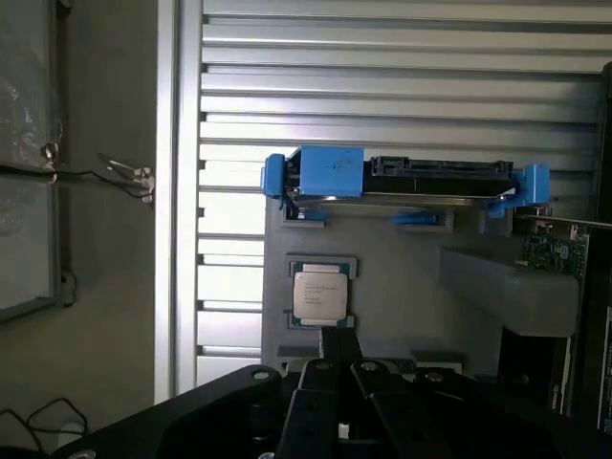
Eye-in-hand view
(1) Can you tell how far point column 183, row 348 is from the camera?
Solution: Roughly 325 millimetres.
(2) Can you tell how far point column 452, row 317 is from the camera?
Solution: Roughly 309 millimetres.
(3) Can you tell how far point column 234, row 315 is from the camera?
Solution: Roughly 322 millimetres.
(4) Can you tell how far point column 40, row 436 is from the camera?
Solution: Roughly 1203 millimetres.
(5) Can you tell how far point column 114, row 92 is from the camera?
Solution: Roughly 1112 millimetres.
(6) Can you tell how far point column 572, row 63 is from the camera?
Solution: Roughly 302 millimetres.
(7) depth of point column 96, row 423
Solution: Depth: 1197 millimetres.
